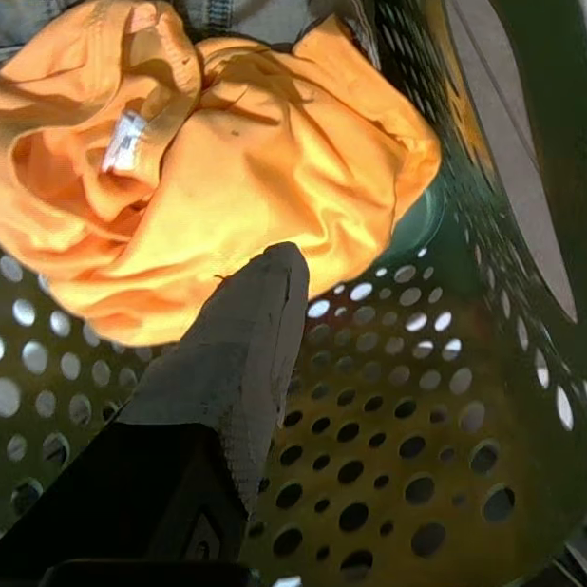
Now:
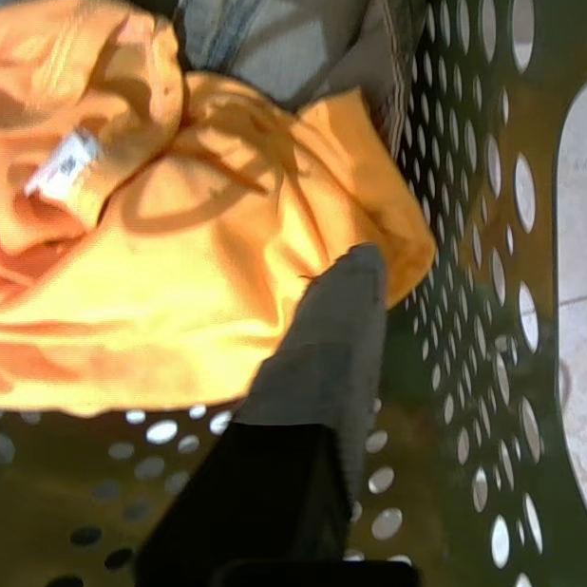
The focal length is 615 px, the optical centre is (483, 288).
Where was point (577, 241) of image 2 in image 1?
out of view
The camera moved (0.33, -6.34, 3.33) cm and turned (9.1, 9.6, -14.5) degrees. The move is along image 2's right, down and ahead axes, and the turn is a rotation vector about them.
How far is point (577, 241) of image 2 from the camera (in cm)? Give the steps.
In image 1: out of view, so can't triangulate
Estimated depth ~ 49.9 cm
